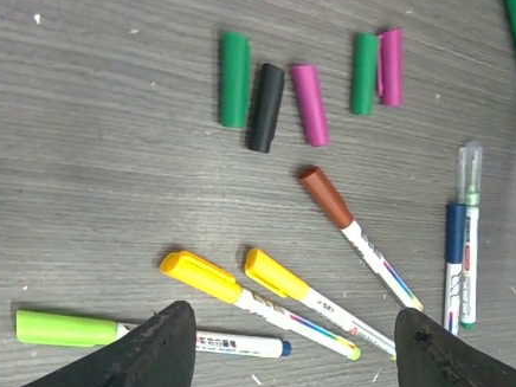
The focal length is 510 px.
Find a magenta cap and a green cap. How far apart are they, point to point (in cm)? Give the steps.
Magenta cap: pixel (303, 72), depth ≈ 25.2 cm
Green cap: pixel (366, 42), depth ≈ 26.8 cm
Offset across the image ≈ 4.0 cm
Depth offset = 26.8 − 25.2 = 1.6 cm
Distance = √(offset across the image² + depth offset²) = √(4.0² + 1.6²) = 4.3 cm
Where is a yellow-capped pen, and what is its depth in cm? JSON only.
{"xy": [185, 266], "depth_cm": 23.9}
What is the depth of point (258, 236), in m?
0.27
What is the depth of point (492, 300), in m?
0.40
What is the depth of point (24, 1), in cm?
19.1
